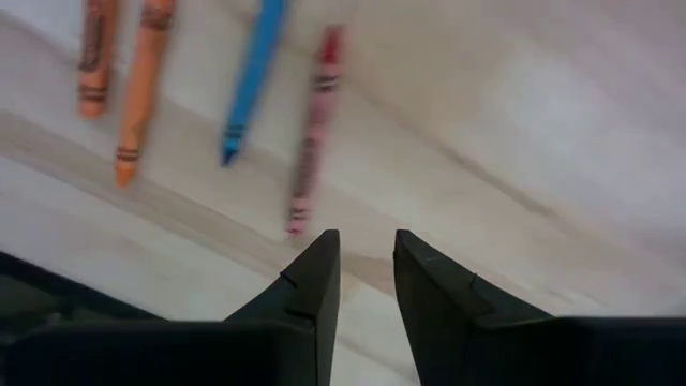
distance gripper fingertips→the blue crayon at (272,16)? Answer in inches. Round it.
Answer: 3
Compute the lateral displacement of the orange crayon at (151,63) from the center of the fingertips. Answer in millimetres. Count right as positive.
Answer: -84
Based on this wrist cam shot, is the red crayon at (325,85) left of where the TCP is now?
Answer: Yep.
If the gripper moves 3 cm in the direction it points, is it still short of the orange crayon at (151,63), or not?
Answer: Yep.
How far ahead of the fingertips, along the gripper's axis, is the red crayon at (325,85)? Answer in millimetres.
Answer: 41
